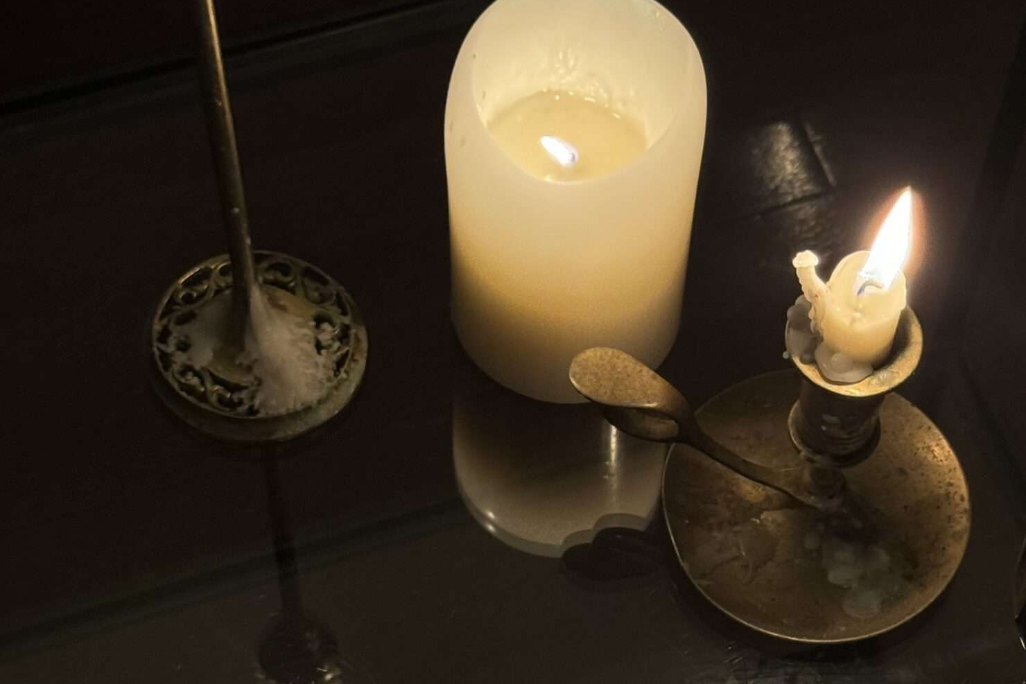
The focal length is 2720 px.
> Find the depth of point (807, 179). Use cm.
91.0 cm
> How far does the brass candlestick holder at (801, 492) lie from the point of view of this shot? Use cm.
84.3 cm
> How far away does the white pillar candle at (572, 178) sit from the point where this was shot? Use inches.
32.3 in
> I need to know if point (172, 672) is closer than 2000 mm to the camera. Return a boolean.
True
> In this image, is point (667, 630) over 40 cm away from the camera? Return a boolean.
True
